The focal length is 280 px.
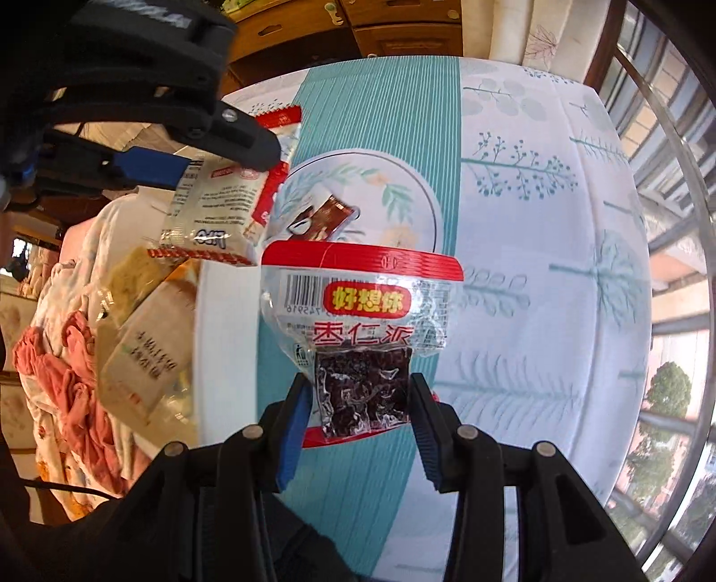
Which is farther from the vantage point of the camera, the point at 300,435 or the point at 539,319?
the point at 539,319

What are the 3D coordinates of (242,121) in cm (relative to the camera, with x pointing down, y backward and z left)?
(-6.6, -7.3, 4.1)

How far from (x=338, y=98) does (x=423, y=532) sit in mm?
500

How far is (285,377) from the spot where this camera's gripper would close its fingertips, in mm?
139

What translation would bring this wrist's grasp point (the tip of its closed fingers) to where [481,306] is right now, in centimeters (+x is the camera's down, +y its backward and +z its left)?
(-3.8, -7.7, -9.8)

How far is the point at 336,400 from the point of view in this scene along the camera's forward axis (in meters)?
0.100

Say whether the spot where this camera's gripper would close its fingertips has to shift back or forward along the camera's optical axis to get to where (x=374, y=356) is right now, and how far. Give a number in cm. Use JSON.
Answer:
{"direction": "back", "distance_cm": 2.5}

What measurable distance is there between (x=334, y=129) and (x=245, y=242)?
255mm

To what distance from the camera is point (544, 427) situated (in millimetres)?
177

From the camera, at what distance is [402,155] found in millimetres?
243

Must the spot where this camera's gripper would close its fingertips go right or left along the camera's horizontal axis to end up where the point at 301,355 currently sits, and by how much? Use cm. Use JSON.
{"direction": "left", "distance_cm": 2.3}

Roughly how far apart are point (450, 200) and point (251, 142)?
0.624ft

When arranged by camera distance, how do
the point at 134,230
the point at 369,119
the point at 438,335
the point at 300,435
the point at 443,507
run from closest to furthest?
1. the point at 300,435
2. the point at 438,335
3. the point at 443,507
4. the point at 369,119
5. the point at 134,230

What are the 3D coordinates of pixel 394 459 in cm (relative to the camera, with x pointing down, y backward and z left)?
(12.9, -20.8, -3.1)

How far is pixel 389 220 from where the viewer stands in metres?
0.237

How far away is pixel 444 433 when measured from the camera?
75 millimetres

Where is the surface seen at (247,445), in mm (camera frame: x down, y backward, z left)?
(39, -66, 32)

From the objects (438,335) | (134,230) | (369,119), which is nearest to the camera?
(438,335)

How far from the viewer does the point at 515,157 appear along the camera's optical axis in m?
0.211

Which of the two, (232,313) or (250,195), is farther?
(232,313)

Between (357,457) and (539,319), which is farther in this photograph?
(357,457)

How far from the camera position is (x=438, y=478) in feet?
0.211

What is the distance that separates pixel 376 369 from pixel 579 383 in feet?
0.655

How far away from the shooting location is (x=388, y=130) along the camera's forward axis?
0.825 feet

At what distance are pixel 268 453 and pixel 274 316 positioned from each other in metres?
0.050

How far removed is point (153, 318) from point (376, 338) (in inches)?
7.42

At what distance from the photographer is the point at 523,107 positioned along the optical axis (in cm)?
21.2
